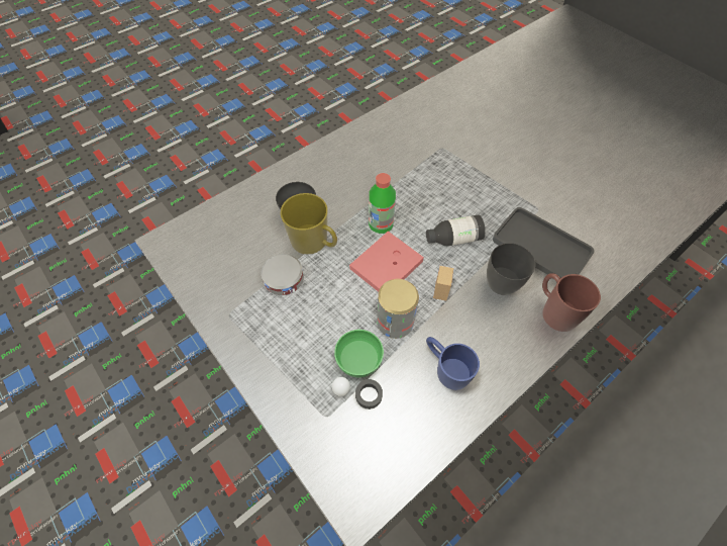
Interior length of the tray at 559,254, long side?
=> About 0.182 meters.
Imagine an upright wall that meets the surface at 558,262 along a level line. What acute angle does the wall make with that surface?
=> About 90 degrees.
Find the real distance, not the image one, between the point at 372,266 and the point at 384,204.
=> About 0.131 meters.
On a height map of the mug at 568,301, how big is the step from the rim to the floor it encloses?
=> About 0.086 meters.
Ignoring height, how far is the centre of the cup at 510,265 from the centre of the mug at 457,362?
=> About 0.234 meters.
